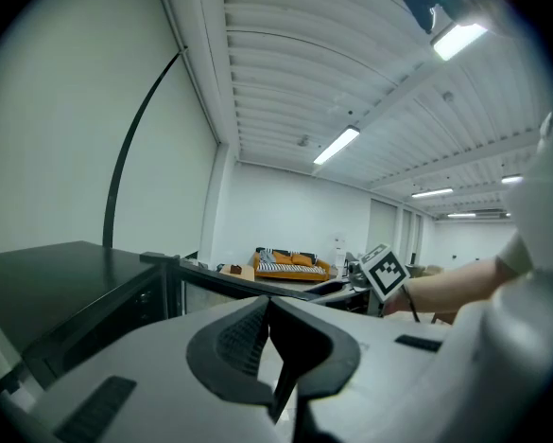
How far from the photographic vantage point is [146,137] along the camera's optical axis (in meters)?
0.730

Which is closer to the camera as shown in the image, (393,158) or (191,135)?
(191,135)

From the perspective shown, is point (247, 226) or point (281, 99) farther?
point (247, 226)

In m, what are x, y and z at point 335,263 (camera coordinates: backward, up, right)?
(-3.610, -1.116, 1.576)

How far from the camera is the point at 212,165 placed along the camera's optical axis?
2348 millimetres

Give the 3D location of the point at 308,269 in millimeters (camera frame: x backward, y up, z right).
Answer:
(-3227, -1119, 763)

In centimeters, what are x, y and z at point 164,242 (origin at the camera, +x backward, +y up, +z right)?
(-121.9, -21.3, -114.2)

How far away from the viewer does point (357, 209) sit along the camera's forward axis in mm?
4133

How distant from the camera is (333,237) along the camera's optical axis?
12.928 feet

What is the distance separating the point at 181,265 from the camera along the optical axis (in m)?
0.346

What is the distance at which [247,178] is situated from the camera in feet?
11.584

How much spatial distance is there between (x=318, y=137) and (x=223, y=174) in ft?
6.201

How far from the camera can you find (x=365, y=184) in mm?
4067

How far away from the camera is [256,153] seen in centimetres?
341.1

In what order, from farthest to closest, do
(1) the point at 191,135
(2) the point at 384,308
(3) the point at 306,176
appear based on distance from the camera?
(3) the point at 306,176 → (1) the point at 191,135 → (2) the point at 384,308

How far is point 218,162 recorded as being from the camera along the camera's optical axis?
94.48 inches

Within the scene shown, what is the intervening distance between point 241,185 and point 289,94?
2.351 meters

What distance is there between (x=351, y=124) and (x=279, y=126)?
1195 millimetres

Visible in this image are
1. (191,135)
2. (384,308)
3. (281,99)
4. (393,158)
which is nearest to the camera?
(384,308)

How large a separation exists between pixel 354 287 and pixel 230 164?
3.128 meters

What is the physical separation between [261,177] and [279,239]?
168.2 centimetres

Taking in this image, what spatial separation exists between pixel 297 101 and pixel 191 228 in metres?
2.353

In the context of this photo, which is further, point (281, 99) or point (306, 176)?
point (306, 176)
